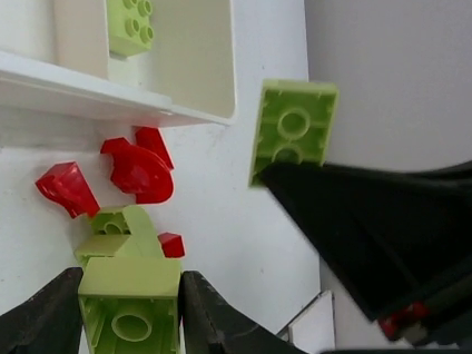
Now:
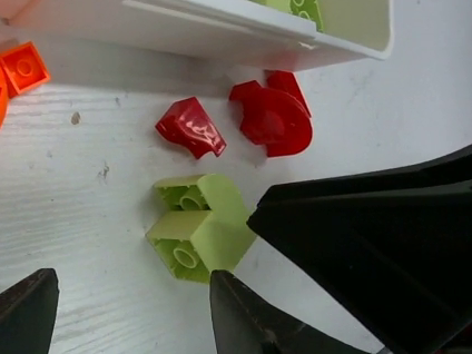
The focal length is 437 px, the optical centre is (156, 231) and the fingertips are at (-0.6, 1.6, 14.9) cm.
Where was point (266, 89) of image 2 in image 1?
[133, 147]
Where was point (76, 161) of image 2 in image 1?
out of view
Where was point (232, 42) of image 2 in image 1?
[101, 107]
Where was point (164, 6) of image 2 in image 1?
[37, 84]
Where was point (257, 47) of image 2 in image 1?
[125, 110]
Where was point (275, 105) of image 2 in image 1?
[141, 161]
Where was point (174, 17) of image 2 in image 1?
[47, 91]
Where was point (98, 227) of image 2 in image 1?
out of view
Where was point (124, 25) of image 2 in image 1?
out of view
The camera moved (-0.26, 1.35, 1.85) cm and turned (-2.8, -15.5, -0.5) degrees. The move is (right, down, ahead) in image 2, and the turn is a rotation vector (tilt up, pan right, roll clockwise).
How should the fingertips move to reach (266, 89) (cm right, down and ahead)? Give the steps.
Match in image 1: (133, 147)
Lens distortion: small
Corrected for the turn = (133, 147) rotated by (2.8, 15.5, 0.5) degrees = (254, 123)
Disparity in y = 123 - 89 = 34 px
Pixels from centre = 123 - 231 = -108 px
Depth = (focal length · move down - pixels from centre · move ahead) / disparity = (437 · 1.35 - (-108) · 1.85) / 34 = (589.95 - (-199.8)) / 34 = 789.75 / 34 = 23.2 cm
Right of the camera = (x - centre x) · depth / focal length = (266 - 156) · 23.2 / 437 = 5.8 cm
Down from the camera = (y - centre y) · depth / focal length = (89 - 231) · 23.2 / 437 = -7.5 cm
From the fingertips = (right, down, depth) - fingertips = (5.8, -7.5, 23.2) - (-0.6, 1.6, 14.9) = (6.4, -9.1, 8.3) cm
Is that point where the fingertips would close? no
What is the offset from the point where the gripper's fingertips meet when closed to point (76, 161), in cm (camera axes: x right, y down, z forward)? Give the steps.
Match in image 1: out of view, so can't triangulate
Depth by eye ≈ 19.1 cm
Right of the camera = (x - centre x) · depth / focal length = (76 - 156) · 19.1 / 437 = -3.5 cm
Down from the camera = (y - centre y) · depth / focal length = (161 - 231) · 19.1 / 437 = -3.1 cm
From the fingertips = (right, down, depth) - fingertips = (-3.5, -3.1, 19.1) - (-0.6, 1.6, 14.9) = (-2.9, -4.7, 4.2) cm
Is that point where the fingertips would close? no
